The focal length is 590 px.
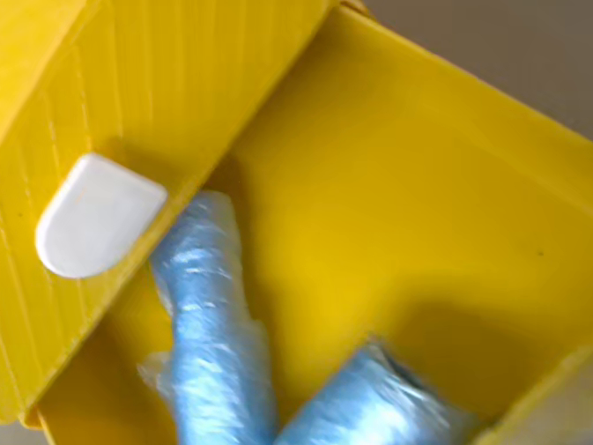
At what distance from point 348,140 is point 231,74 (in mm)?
90

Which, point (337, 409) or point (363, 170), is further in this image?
point (363, 170)

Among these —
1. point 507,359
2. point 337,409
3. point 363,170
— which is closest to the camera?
point 337,409

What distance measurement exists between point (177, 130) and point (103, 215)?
3.4 cm

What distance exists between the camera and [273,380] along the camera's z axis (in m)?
0.25

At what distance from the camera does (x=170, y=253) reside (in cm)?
24.4

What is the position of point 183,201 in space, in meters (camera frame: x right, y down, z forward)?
(-0.037, -0.006, 0.198)

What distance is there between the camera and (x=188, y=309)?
23.6 centimetres

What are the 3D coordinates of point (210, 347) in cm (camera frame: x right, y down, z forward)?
(-3.3, 4.4, 22.9)

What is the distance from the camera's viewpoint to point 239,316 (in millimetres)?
238

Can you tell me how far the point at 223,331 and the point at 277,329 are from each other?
0.03 metres

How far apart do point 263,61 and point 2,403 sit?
14.4 centimetres

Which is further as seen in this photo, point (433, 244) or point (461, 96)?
point (433, 244)

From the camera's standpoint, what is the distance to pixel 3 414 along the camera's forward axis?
20.4 cm

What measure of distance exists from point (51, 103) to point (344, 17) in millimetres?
105

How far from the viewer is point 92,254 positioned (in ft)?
0.57

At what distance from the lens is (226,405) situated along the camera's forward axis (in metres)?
0.22

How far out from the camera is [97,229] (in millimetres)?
169

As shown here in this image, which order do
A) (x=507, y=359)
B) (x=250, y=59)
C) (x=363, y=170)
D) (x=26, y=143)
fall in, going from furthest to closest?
(x=363, y=170)
(x=507, y=359)
(x=250, y=59)
(x=26, y=143)

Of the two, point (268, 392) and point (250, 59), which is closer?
point (250, 59)

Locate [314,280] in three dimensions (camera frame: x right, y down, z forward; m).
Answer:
(0.004, 0.021, 0.256)

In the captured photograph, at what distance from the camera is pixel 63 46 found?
0.14 metres
